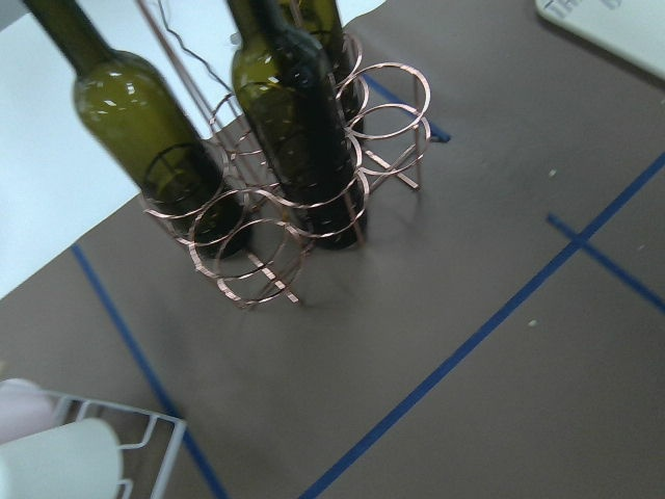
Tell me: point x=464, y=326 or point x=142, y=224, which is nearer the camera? point x=464, y=326
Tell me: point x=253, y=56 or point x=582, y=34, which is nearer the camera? point x=253, y=56
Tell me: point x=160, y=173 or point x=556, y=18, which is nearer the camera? point x=160, y=173
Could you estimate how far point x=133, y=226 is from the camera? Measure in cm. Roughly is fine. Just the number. 57
